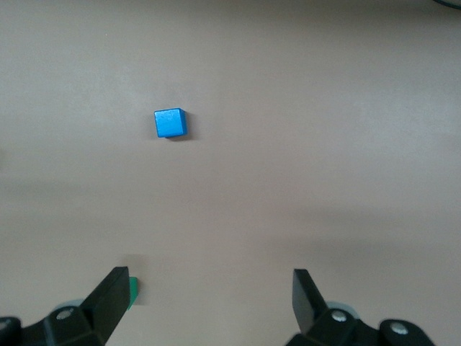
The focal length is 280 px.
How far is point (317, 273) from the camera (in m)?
0.605
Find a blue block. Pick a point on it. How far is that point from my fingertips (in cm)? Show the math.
Where the fingertips would meet: pixel (213, 275), depth ≈ 16.4 cm
Blue block: pixel (170, 120), depth ≈ 52.3 cm
Forward = object depth - fingertip depth = 52.3 - 16.4 = 35.9 cm
Right of the fingertips ≈ -10.5 cm
Down from the fingertips ≈ -16.0 cm
Straight-line distance = √(forward² + right² + down²) = √(35.9² + (-10.5)² + (-16.0)²) = 40.7 cm
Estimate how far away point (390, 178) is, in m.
0.578
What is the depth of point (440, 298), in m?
0.609
